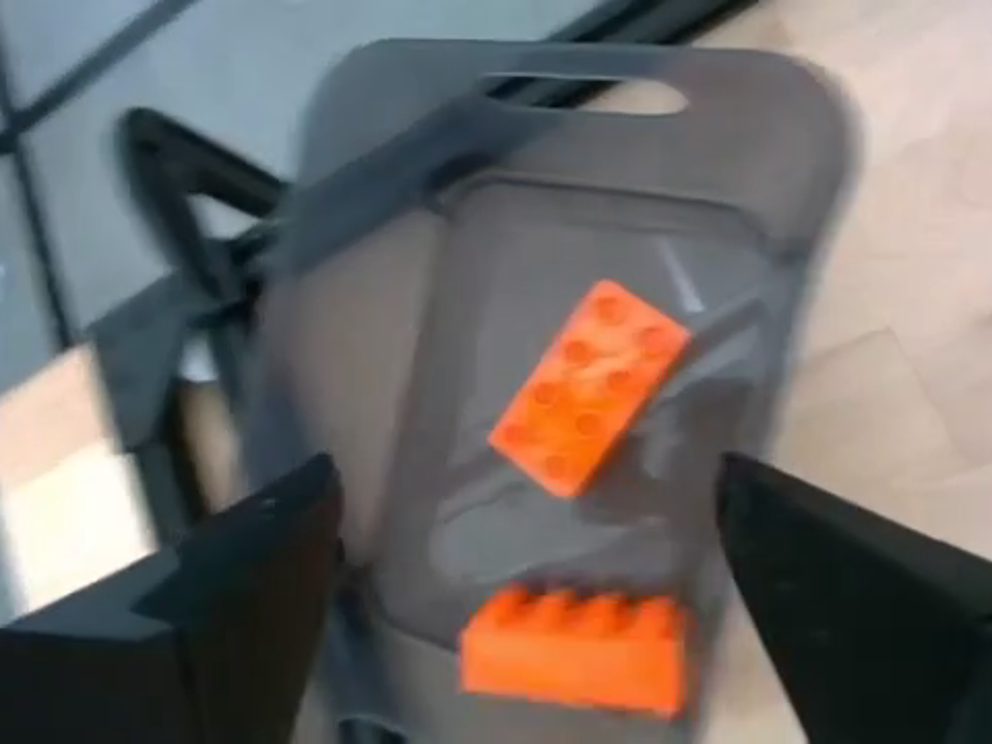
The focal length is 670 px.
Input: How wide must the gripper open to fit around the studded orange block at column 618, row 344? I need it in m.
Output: 0.034 metres.
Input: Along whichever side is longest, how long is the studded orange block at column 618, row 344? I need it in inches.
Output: 2.5 inches.
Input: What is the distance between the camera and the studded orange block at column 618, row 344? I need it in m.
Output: 0.203 metres.
